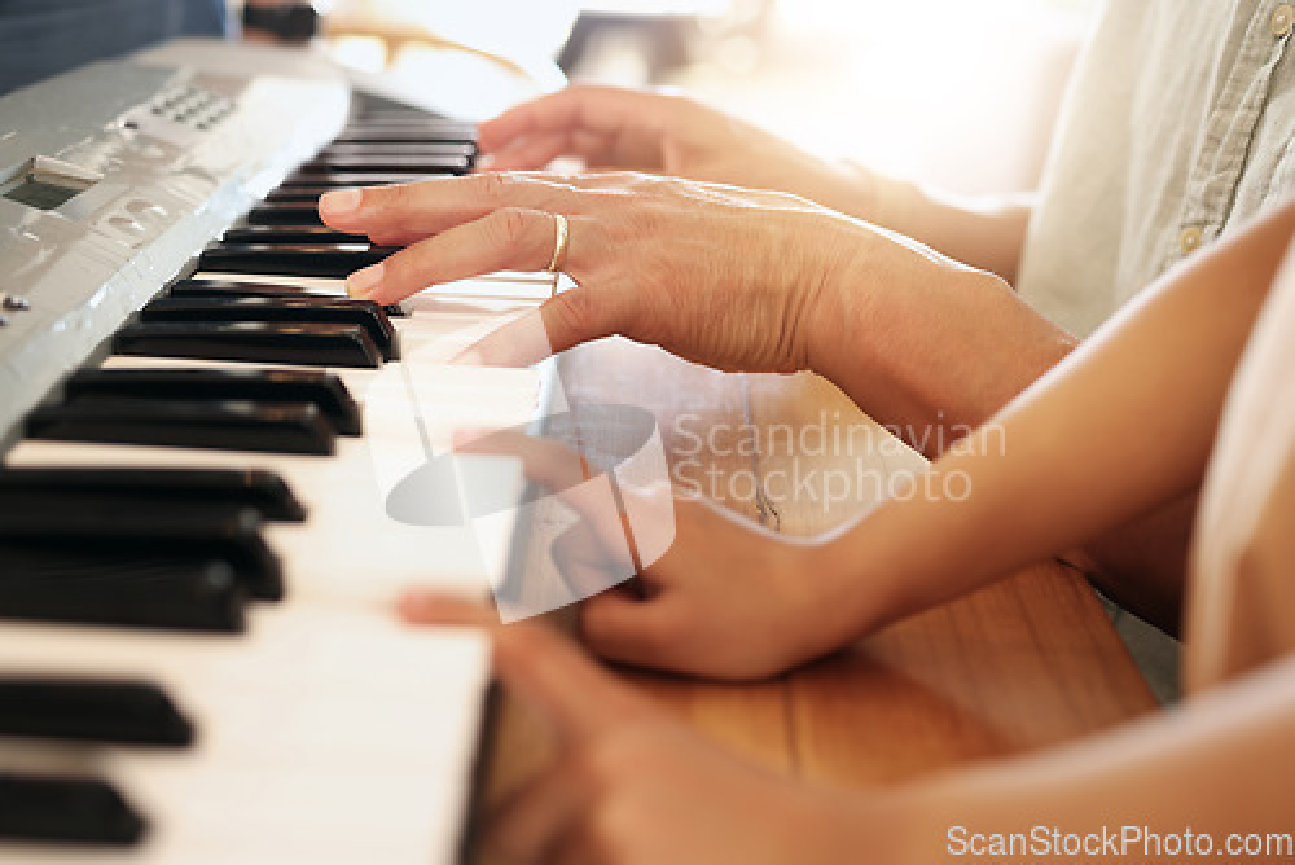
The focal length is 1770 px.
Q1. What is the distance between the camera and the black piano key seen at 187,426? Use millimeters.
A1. I'd say 493 mm.

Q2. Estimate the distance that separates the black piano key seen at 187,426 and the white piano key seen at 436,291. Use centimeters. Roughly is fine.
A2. Roughly 15 cm in a straight line.

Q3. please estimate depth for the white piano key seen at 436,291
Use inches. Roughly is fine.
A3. 25 in, roughly.

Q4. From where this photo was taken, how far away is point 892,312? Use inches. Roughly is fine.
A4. Its depth is about 23 in.

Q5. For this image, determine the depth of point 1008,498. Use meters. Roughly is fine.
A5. It's about 0.49 m away.

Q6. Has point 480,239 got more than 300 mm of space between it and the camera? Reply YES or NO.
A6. YES

